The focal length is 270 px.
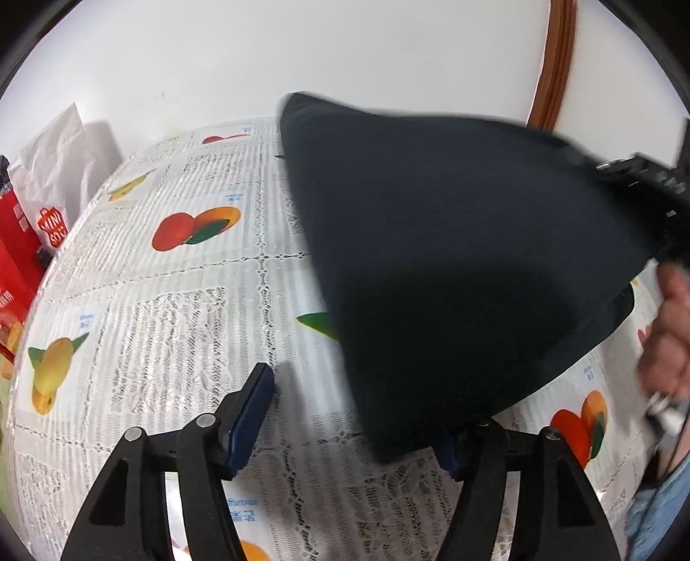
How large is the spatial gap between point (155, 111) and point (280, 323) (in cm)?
51.7

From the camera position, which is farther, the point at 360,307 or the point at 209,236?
the point at 209,236

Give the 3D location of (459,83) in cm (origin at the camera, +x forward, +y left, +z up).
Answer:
(39.5, -26.0, 47.0)

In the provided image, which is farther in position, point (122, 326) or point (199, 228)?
point (199, 228)

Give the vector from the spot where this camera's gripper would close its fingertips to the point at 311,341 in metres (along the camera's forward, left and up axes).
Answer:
(0.009, 0.015, 0.012)

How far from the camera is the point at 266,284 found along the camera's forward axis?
161 mm

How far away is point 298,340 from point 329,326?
1.9 centimetres

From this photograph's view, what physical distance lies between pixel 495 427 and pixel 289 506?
0.089m

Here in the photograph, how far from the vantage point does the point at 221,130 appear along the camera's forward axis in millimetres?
374

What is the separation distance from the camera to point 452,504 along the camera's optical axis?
0.290 ft

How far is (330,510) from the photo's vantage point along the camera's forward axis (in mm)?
88

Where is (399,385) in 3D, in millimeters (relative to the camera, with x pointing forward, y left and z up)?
(108, -25, -37)

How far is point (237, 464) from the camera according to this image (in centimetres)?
6.6

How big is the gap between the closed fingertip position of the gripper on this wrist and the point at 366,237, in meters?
0.071

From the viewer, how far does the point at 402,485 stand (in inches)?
3.79

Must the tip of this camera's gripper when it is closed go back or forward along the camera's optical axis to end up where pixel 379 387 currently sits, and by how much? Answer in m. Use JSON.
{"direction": "back", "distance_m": 0.021}

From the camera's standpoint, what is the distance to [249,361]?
0.129 meters

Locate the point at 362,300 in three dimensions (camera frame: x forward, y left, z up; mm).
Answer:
(128, -10, -1)

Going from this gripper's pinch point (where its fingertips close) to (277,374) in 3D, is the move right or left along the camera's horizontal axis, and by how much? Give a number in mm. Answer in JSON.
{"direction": "left", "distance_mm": 31}

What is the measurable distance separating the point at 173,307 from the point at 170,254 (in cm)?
5.5

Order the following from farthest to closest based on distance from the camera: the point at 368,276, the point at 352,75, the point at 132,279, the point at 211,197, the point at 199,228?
the point at 352,75 → the point at 211,197 → the point at 199,228 → the point at 132,279 → the point at 368,276

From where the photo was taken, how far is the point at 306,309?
15.2 cm

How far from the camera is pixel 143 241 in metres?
0.185

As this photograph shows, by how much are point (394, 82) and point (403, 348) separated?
0.535 metres

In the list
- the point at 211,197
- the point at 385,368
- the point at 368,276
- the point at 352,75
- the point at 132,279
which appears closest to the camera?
the point at 385,368

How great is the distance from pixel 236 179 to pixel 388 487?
0.294 meters

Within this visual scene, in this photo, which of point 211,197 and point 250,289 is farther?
point 211,197
